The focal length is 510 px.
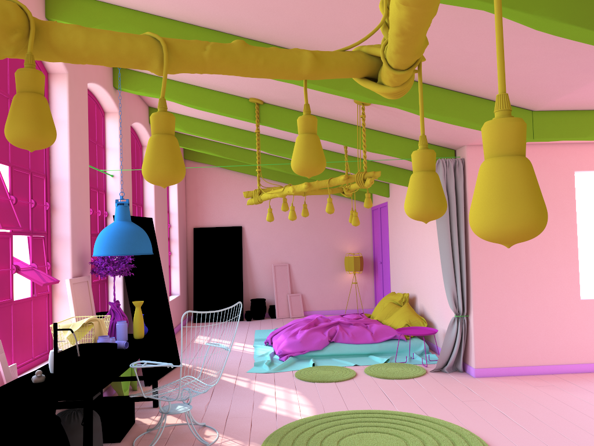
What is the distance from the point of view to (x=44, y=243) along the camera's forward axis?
16.4 ft

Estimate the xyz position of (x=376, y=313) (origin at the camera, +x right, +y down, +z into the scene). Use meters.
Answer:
(1.44, 1.52, 9.30)

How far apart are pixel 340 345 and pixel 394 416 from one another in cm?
290

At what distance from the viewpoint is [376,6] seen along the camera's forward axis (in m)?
3.61

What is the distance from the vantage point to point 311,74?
1.41m

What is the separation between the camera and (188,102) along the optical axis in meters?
6.69

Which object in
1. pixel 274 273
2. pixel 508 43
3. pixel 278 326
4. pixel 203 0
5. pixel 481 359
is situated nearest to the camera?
pixel 508 43

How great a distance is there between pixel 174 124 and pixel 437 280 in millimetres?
7076

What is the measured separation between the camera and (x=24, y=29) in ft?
3.69

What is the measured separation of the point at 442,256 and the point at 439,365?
1.43 metres

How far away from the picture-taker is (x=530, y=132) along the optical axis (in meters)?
4.85

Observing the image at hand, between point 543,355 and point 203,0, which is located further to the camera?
point 543,355

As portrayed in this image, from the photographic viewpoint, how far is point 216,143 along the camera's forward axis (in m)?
10.5

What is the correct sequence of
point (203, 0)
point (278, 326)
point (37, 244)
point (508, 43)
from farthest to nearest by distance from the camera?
point (278, 326)
point (37, 244)
point (203, 0)
point (508, 43)

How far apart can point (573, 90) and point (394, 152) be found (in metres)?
2.78

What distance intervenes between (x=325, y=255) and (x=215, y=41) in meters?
8.22

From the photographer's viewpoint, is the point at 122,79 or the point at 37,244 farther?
the point at 122,79

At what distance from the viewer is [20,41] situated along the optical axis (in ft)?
3.70

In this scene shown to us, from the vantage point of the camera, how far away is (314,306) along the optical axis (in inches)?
488

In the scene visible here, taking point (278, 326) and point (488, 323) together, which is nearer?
point (488, 323)

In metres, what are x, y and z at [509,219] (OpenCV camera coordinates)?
(0.28, -0.01, 0.67)

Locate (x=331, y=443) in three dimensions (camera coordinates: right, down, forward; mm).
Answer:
(292, 1812, 4352)

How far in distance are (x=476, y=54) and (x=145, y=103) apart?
235 inches
